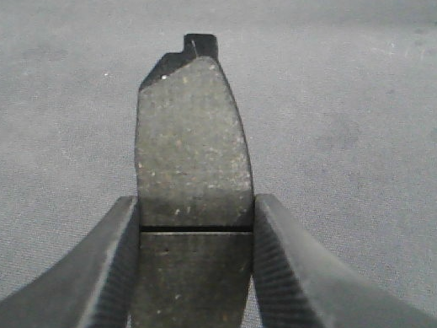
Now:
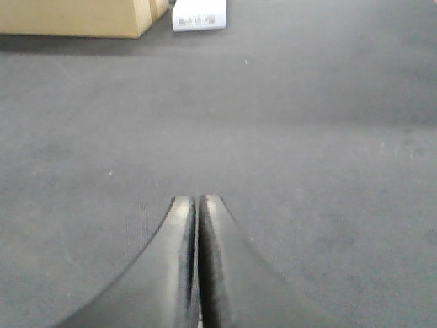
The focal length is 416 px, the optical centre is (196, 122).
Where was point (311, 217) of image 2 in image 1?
[313, 117]
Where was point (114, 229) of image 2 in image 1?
[111, 128]
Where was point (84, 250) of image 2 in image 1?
[81, 147]
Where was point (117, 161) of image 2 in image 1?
[112, 62]
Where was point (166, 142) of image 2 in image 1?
[164, 43]
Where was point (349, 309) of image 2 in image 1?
[348, 202]
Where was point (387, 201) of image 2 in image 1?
[393, 101]
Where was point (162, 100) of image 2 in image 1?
[160, 0]
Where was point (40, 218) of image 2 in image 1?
[35, 117]
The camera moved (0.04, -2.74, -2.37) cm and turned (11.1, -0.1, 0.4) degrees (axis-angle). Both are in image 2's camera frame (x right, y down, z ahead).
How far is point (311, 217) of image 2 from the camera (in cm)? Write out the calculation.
Same point in image 1: (313, 117)
Lens distortion: small
Without the rotation = (313, 117) rotated by (-11.1, 0.1, -0.4) degrees = (316, 198)
Disparity in y = 198 - 217 = -19 px
Pixels from centre = 198 - 122 = 76 px
Depth = (focal length × move down - pixels from centre × move ahead) / disparity = (416 × (-2.74) - 76 × (-2.37)) / (-19) = (-1139.84 - (-180.12)) / (-19) = -959.72 / (-19) = 50.5 cm
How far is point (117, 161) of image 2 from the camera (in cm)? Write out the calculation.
Same point in image 1: (112, 62)
Lens distortion: small
Without the rotation = (112, 62) rotated by (-11.1, 0.1, -0.4) degrees = (113, 144)
Disparity in y = 144 - 161 = -17 px
Pixels from centre = 144 - 122 = 22 px
Depth = (focal length × move down - pixels from centre × move ahead) / disparity = (416 × (-2.74) - 22 × (-2.37)) / (-17) = (-1139.84 - (-52.14)) / (-17) = -1087.7 / (-17) = 64.0 cm
